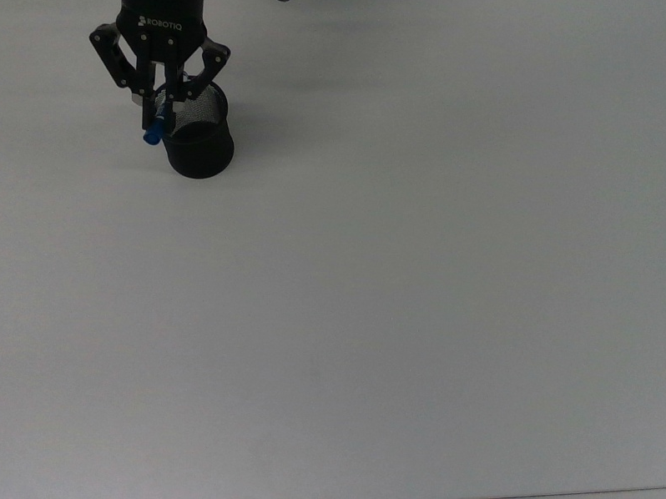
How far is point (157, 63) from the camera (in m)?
0.725
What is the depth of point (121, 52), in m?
0.733
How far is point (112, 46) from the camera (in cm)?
71.9
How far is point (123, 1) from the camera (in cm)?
68.4
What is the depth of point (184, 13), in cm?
67.9
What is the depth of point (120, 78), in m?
0.729
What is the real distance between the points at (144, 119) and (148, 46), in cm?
8.2
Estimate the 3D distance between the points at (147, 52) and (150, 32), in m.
0.019
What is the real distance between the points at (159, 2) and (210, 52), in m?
0.074
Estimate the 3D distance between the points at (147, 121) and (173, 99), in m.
0.040
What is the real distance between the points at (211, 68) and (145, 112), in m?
0.087
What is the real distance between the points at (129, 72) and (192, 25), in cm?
8.9
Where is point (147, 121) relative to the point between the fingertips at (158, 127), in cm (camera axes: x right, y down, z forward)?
-0.8, -0.5, -1.2
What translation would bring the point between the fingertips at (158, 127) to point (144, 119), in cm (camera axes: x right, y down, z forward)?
-1.0, -0.6, -1.6
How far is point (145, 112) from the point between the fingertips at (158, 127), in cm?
2.5
